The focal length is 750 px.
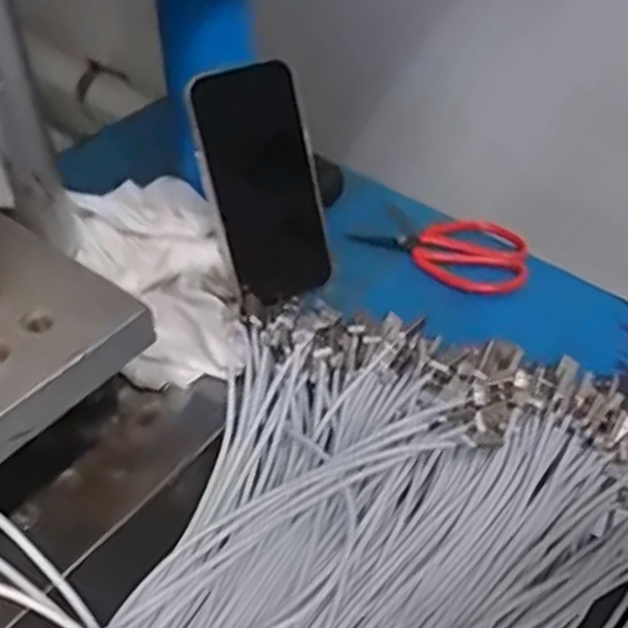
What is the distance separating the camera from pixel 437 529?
0.369m

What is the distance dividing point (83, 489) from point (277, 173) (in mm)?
242

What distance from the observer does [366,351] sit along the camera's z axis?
45.4 cm

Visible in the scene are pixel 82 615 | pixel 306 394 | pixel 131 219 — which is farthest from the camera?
pixel 131 219

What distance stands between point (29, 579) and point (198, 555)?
7.9 cm

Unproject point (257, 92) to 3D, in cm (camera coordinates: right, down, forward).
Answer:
(-3.6, -13.8, 49.3)

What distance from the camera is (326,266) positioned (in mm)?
534

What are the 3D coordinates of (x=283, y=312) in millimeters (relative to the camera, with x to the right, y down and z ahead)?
(-20, 0, 487)

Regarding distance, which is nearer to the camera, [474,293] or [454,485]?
[454,485]

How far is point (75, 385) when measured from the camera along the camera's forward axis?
320 millimetres

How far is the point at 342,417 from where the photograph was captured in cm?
41.7

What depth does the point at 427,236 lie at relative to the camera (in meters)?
0.563

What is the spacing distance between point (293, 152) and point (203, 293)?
0.109 meters

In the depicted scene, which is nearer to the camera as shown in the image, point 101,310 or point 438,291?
point 101,310

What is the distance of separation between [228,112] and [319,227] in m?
0.094

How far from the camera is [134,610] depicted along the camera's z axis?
0.345 metres

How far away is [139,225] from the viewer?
49.9 cm

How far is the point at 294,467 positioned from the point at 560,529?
14.4cm

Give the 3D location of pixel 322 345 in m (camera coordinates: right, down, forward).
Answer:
(0.005, 0.019, 0.454)

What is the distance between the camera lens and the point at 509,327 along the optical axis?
509mm

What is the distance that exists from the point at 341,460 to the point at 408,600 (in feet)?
0.254

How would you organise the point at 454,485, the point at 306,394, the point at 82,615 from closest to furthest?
the point at 82,615 → the point at 454,485 → the point at 306,394

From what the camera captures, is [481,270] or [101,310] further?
[481,270]
